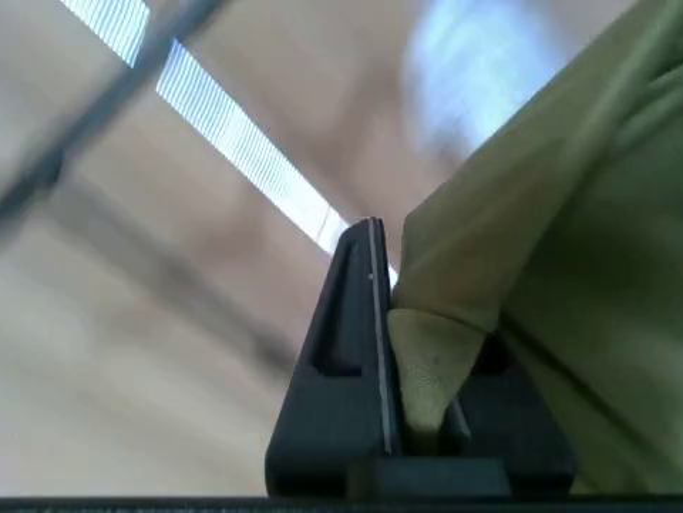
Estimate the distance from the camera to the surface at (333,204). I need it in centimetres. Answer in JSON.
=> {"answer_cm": 76.1}
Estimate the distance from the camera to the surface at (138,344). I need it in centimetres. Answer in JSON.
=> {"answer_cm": 82.3}
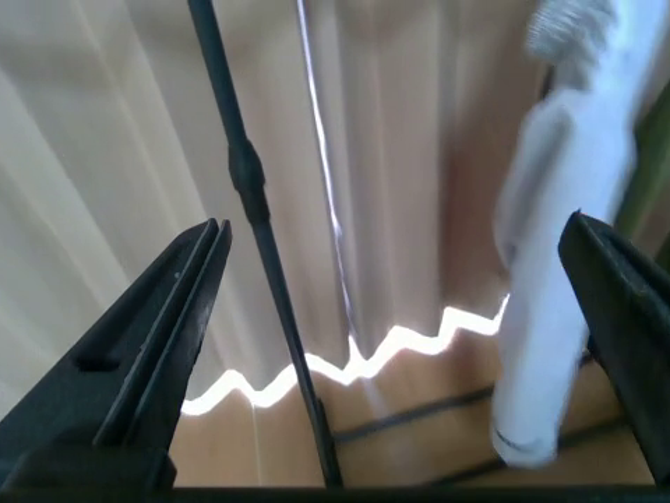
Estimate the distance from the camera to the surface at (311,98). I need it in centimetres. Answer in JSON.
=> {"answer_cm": 71.8}
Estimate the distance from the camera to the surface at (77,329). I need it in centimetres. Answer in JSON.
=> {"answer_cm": 102.1}
